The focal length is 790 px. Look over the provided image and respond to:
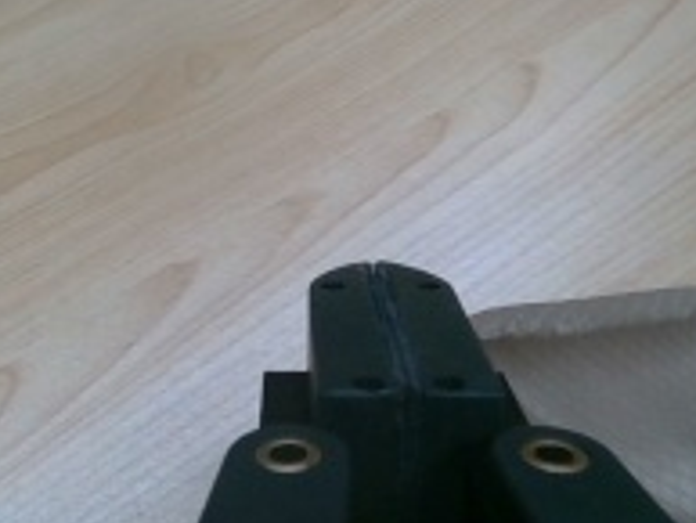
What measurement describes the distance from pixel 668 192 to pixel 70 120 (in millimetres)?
168

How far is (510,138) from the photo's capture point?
0.222m

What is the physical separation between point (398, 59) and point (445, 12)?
0.025m

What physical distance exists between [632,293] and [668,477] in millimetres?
49

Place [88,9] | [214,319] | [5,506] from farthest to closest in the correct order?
[88,9], [214,319], [5,506]

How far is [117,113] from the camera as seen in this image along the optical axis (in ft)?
0.742

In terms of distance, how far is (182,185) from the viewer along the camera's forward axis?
213 millimetres

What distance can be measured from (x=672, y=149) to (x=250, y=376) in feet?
0.429

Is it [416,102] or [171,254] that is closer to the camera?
[171,254]

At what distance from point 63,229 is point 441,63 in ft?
0.393

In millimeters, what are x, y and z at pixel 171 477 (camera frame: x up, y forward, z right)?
(-48, 171, -40)

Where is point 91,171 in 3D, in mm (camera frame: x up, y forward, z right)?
(25, 215, -72)

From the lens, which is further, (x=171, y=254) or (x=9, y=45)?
(x=9, y=45)

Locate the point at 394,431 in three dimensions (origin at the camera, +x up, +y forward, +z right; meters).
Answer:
(-0.017, 0.080, 0.005)

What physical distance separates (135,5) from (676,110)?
16.7cm

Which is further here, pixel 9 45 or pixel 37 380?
pixel 9 45

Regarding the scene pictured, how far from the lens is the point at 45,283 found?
0.645 ft

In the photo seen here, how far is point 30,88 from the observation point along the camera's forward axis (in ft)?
0.759

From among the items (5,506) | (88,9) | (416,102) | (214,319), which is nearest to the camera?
(5,506)

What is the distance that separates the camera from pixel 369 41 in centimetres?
24.2

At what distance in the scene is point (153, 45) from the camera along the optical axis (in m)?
0.241

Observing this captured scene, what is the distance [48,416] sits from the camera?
0.178 m

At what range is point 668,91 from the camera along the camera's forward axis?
232 millimetres
